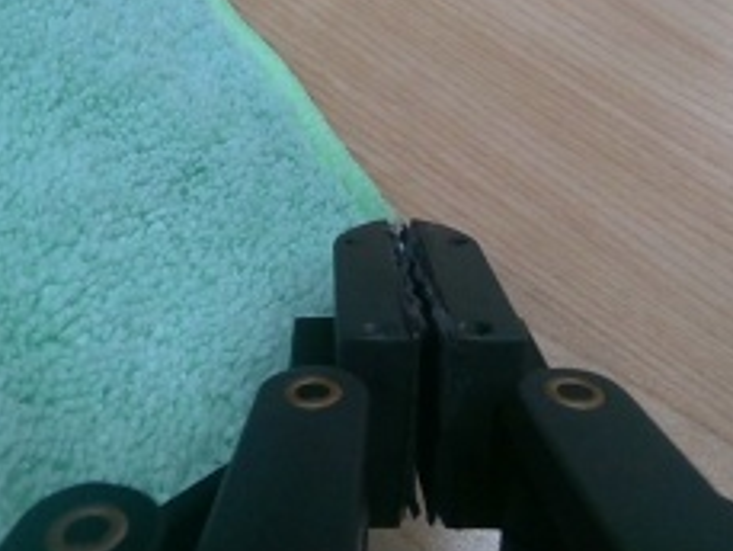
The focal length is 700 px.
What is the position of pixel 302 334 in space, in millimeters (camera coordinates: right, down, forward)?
(-8, 7, 86)

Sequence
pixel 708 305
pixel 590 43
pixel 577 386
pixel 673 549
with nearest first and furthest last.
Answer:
1. pixel 673 549
2. pixel 577 386
3. pixel 708 305
4. pixel 590 43

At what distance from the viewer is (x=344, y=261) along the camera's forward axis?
91 millimetres

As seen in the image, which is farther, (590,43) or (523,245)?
(590,43)

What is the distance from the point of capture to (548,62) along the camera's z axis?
14.4 cm

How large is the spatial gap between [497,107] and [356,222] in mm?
50

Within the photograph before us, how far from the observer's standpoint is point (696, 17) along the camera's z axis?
0.15 metres

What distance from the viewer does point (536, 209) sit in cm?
12.8

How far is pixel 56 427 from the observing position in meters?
0.09

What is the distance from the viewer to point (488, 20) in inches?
5.86

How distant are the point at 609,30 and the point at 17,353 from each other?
0.431 ft

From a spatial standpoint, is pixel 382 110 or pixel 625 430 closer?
pixel 625 430

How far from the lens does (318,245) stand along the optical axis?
0.10m

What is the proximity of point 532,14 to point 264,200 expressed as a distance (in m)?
0.08

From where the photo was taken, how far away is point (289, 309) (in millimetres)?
97

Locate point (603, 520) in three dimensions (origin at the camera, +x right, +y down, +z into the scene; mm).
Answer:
(18, 19, 56)

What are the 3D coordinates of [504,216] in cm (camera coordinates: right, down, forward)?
(2.5, -1.1, 12.7)

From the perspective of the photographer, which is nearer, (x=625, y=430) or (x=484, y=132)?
(x=625, y=430)

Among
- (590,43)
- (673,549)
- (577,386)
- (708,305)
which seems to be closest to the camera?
(673,549)

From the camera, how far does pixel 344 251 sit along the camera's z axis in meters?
0.09

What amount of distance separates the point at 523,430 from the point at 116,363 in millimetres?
54

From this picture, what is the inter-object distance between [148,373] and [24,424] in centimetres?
1.7

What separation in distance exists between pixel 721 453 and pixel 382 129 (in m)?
0.08
